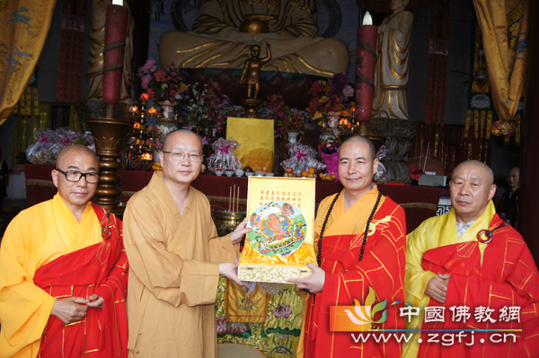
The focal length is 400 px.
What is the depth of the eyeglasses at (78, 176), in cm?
158.0
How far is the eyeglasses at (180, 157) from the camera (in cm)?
166.0
